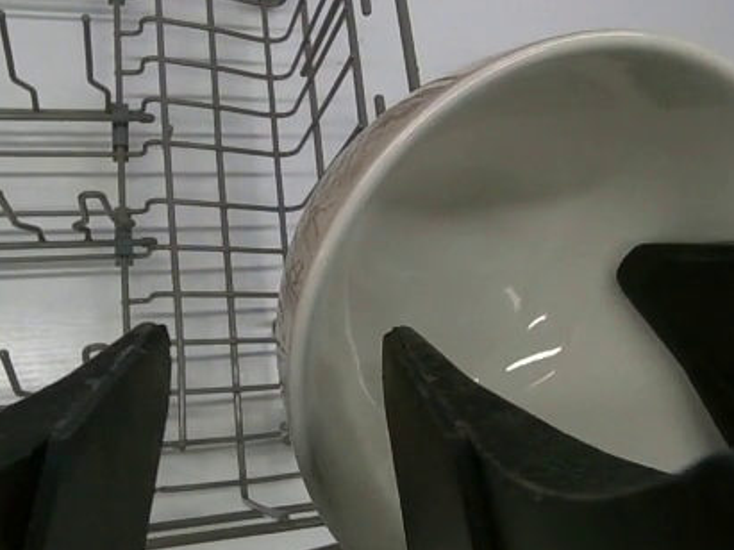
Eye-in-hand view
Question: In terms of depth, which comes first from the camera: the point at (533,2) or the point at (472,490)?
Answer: point at (472,490)

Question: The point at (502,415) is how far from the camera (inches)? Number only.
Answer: 4

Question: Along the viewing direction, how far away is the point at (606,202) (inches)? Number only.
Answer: 7

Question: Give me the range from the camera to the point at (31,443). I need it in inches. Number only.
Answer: 3

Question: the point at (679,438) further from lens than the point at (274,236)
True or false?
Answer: false

